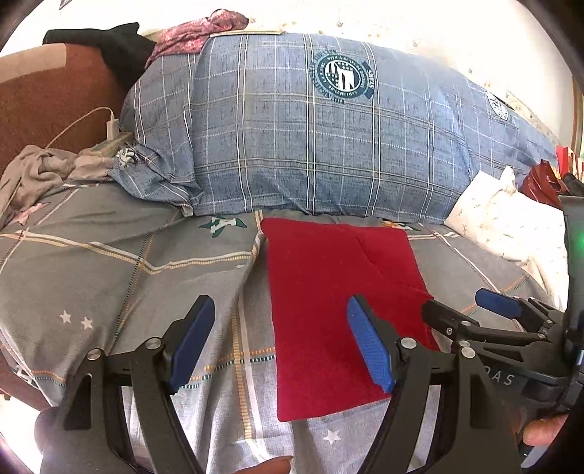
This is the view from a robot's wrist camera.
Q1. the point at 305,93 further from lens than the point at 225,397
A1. yes

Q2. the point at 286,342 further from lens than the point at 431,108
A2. no

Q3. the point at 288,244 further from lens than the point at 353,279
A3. yes

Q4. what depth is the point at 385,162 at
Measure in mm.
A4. 451 mm

